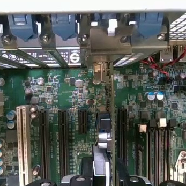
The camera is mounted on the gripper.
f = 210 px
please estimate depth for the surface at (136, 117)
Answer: 22.6 cm
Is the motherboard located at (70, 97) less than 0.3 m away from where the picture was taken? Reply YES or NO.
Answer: YES
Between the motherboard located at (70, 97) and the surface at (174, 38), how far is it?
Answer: 11.3 cm
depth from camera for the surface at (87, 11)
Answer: 7.0 cm
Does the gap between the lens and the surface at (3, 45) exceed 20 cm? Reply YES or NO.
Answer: NO
